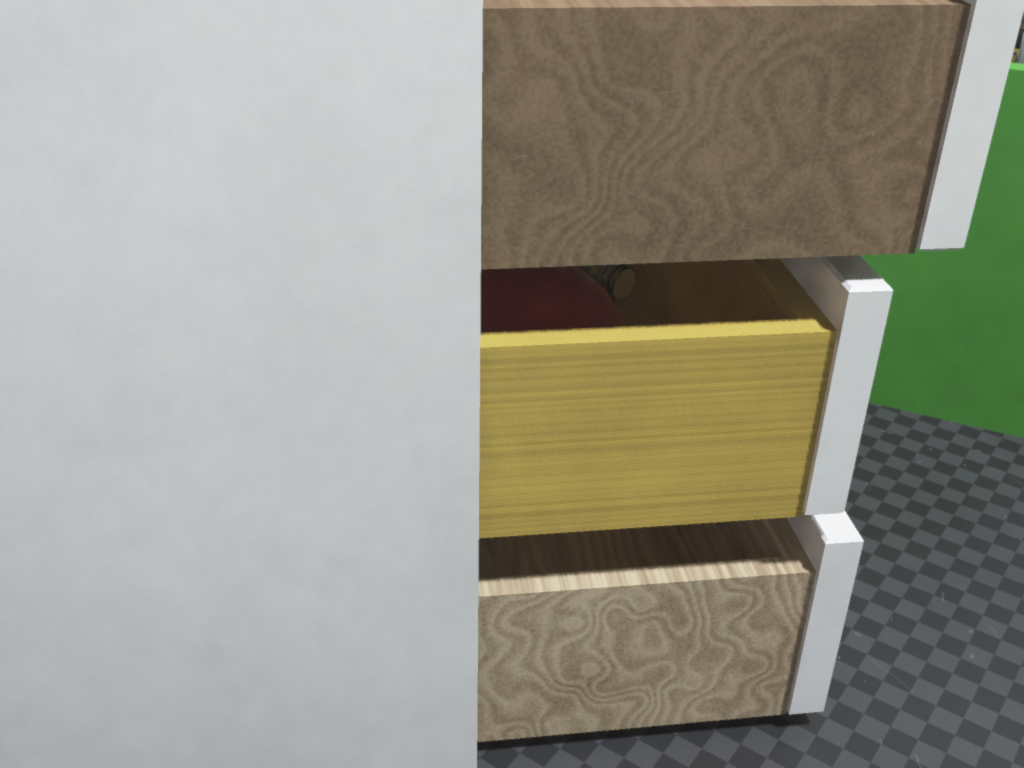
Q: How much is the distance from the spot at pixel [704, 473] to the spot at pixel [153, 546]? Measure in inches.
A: 5.9
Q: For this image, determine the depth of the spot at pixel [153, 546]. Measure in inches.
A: 11.3
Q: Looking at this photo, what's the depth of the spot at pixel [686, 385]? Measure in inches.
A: 11.7
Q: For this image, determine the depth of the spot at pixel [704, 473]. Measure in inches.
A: 12.4
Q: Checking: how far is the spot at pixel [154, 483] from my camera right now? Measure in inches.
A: 10.9
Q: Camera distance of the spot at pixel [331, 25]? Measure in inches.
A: 8.9
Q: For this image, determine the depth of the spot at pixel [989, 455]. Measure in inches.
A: 20.4
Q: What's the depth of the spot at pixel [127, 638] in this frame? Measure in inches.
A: 11.9
